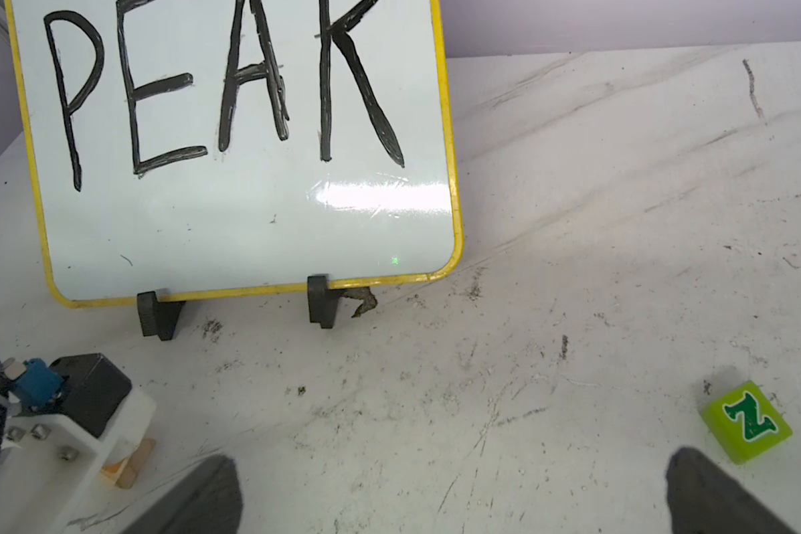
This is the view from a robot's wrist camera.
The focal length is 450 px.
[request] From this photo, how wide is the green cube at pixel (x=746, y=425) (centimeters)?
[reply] 3.3 cm
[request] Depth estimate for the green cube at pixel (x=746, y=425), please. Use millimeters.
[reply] 239 mm
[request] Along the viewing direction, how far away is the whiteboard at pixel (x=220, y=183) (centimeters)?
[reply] 33.6 cm
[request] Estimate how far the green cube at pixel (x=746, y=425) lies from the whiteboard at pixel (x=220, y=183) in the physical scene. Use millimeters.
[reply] 365 mm
